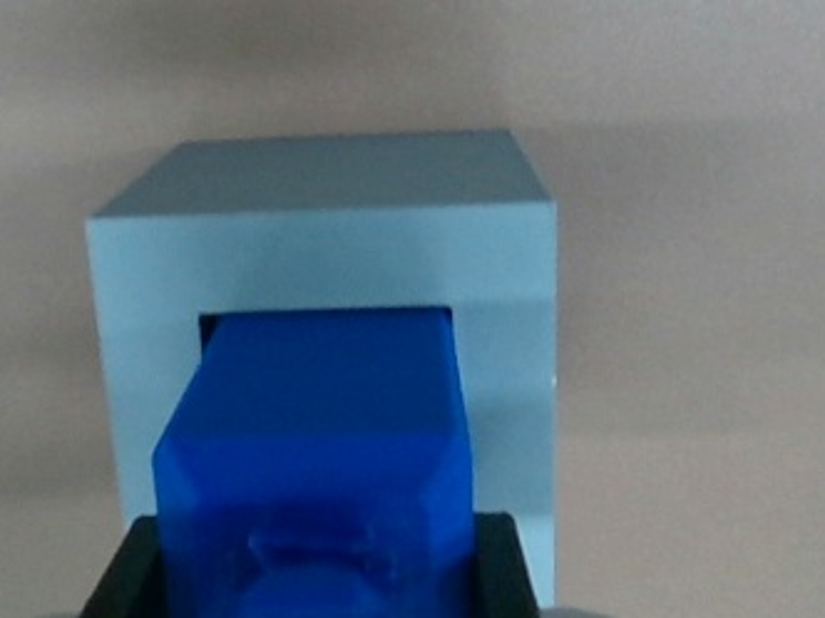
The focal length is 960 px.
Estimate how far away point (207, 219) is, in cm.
18.6
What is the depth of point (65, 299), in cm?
27.0
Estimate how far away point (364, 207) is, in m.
0.185
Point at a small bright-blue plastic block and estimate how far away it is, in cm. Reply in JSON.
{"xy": [311, 457], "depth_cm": 13.7}
